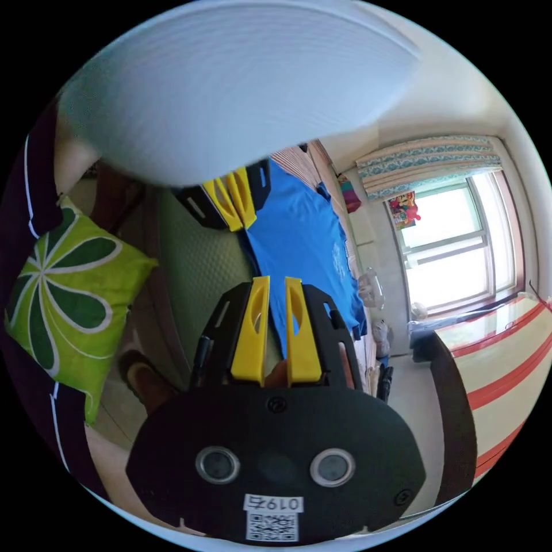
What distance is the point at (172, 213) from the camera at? Looks like 30.6 centimetres.
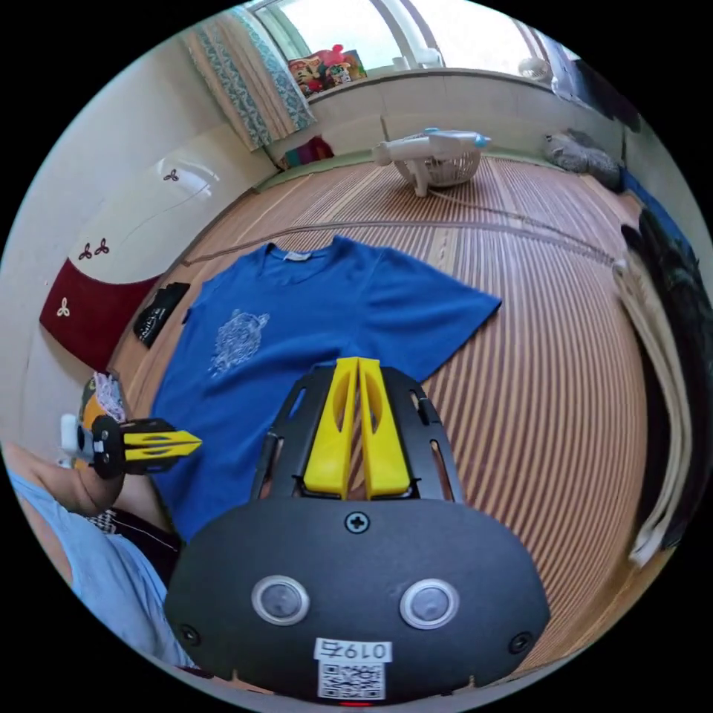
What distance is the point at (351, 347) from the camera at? Looks like 38.2 centimetres.
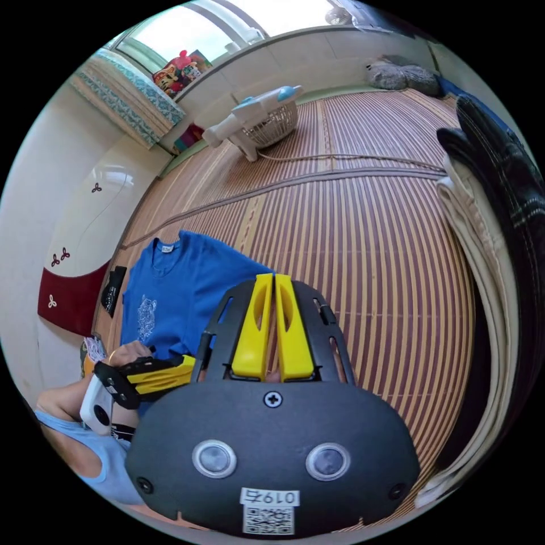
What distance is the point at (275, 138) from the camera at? Looks like 60.3 centimetres.
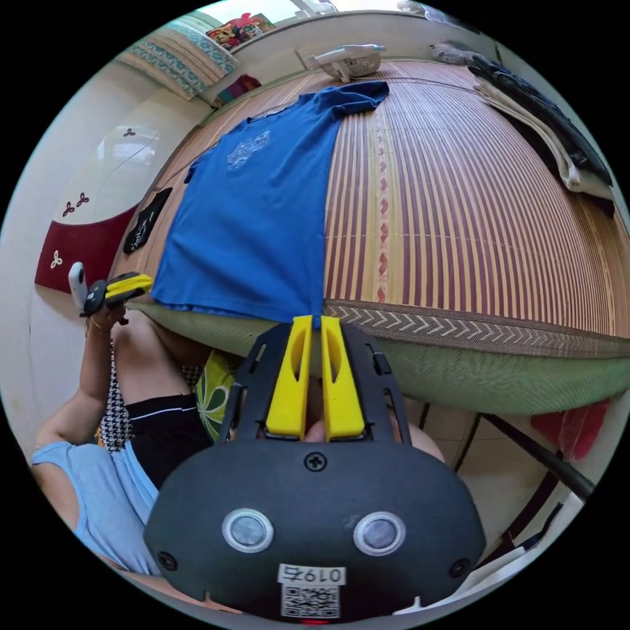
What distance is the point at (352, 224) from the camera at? Looks like 31.9 centimetres.
